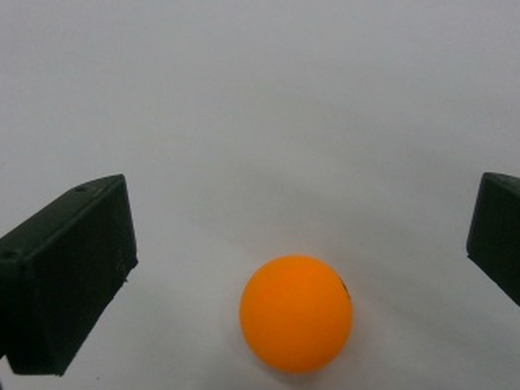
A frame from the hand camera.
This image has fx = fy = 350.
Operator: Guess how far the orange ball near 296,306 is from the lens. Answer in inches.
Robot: About 4.6 in from the camera.
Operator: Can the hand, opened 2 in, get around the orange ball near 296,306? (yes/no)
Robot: yes
